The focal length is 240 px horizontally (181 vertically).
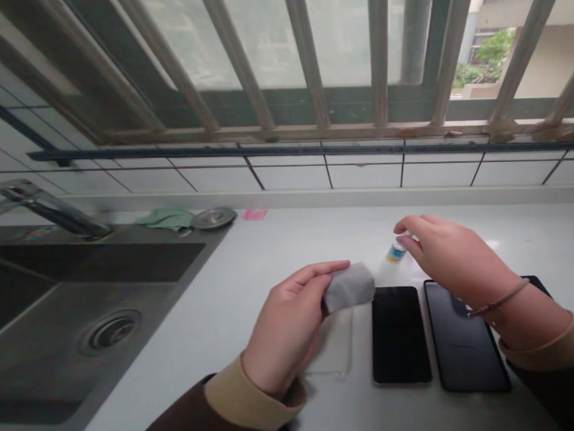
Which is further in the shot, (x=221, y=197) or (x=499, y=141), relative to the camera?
(x=221, y=197)

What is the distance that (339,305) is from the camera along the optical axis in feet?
0.974

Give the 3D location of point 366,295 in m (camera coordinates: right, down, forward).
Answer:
(0.100, 0.137, 0.300)

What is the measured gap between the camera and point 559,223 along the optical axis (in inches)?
13.45

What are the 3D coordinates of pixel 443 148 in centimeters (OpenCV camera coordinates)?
(26.9, -15.8, 36.6)

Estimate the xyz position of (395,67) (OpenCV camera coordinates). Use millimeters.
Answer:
(199, -379, 415)

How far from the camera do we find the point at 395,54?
1.305ft

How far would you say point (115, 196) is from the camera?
2.337ft

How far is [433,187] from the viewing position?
44.2 centimetres

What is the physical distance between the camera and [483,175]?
1.310 ft

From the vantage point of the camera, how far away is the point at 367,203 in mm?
498

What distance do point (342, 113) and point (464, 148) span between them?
0.862 feet

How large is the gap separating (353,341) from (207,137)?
497 millimetres

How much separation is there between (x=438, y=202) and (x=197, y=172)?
0.508 metres

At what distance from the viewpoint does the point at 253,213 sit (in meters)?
0.608

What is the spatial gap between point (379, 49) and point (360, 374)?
0.550 m

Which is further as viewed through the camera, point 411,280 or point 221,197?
point 221,197

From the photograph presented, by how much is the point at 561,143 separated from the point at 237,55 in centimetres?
55.2

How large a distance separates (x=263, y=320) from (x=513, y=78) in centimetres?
53.4

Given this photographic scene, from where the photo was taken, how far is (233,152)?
0.508m
